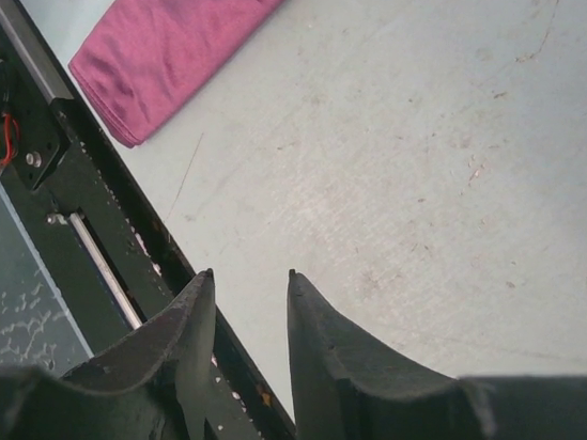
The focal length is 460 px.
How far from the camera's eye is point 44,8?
14.71 inches

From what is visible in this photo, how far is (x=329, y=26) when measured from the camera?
10.40 inches

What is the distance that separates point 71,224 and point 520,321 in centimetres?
34.5

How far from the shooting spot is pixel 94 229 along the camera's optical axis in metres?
0.377

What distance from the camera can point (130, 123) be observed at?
1.071 feet

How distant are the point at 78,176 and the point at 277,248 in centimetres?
19.7

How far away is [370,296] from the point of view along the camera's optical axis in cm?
27.4

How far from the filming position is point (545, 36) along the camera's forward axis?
0.719 ft

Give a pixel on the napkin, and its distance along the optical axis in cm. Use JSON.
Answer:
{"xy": [172, 35], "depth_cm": 28.9}

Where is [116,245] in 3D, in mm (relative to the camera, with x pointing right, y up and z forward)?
(-146, -21, 368)

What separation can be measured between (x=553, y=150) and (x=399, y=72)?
84mm

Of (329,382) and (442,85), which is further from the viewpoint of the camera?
(442,85)

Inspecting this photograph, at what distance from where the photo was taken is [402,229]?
26.0 centimetres

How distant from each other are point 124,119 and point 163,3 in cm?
8.6

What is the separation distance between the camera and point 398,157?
0.257m

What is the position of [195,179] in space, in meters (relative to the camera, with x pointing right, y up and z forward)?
(-0.070, 0.028, 0.323)

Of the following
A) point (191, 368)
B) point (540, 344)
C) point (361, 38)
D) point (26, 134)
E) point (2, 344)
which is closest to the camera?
point (191, 368)

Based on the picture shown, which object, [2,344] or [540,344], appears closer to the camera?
[540,344]
